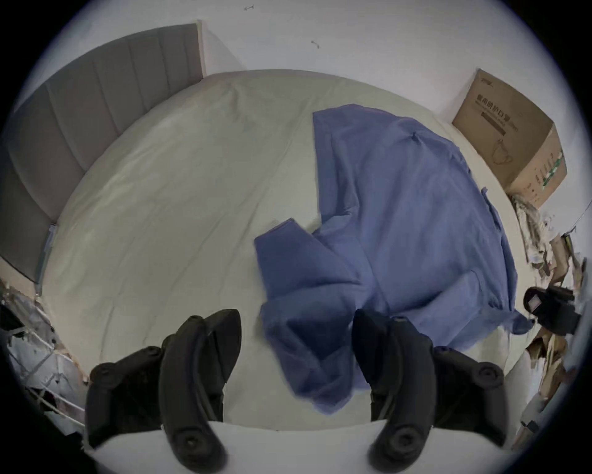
[request] How far is pixel x=423, y=298 from me, looking through this camera?
[reply] About 0.149 m
[request] Find the distance between pixel x=166, y=121 and the camera.
[reply] About 0.281 m
[request] Which has the lower depth value, pixel x=210, y=93 or pixel x=418, y=291?
[reply] Pixel x=418, y=291
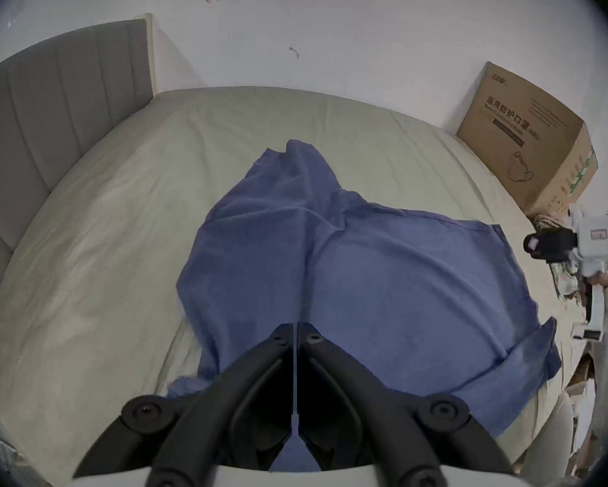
[request] How far is pixel x=319, y=276 from me, looking through this camera?
[reply] About 0.225 m
[request] Find the distance between pixel x=409, y=125 and the camera.
[reply] About 0.704 m
[request] Which has the lower depth value, pixel x=137, y=109 or pixel x=134, y=379?
[reply] Pixel x=134, y=379
